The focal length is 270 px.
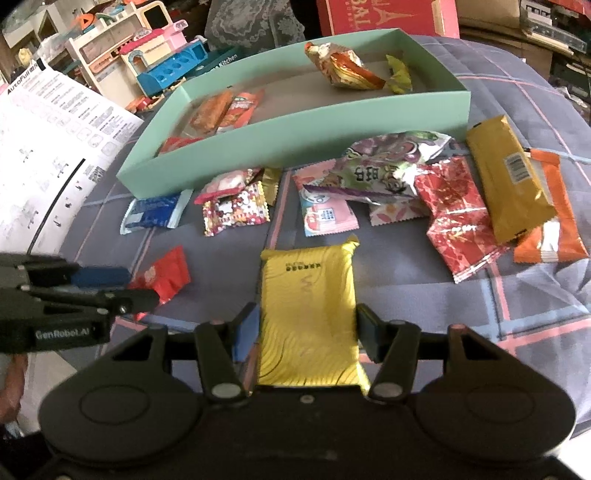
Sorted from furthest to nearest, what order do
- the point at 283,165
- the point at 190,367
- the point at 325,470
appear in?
1. the point at 283,165
2. the point at 190,367
3. the point at 325,470

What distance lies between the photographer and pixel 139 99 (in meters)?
0.754

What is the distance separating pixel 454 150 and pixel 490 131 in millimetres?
42

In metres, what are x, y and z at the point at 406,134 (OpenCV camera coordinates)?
(0.077, -0.083, 0.189)

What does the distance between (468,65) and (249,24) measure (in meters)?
0.904

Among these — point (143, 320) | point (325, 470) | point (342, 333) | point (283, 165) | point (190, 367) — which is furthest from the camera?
point (283, 165)

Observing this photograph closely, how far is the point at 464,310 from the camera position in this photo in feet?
0.485

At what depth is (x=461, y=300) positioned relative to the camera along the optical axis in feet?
0.498

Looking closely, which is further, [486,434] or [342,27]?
[342,27]

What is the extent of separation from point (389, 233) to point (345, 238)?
0.106 ft

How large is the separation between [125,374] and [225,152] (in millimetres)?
230

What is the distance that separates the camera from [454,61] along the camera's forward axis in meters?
0.322

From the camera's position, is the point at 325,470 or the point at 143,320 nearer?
the point at 325,470

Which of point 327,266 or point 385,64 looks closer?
point 327,266

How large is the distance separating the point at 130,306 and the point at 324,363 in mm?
134

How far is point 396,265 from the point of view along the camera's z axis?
0.586ft

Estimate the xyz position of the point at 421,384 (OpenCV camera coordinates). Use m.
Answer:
(0.064, 0.079, 0.129)

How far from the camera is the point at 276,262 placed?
5.89 inches

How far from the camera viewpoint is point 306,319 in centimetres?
12.9

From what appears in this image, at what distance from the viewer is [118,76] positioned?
0.686 meters

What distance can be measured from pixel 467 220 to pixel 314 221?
0.113m

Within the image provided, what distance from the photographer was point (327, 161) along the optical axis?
0.241m

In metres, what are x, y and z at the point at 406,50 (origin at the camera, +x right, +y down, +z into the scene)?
(0.147, -0.284, 0.313)
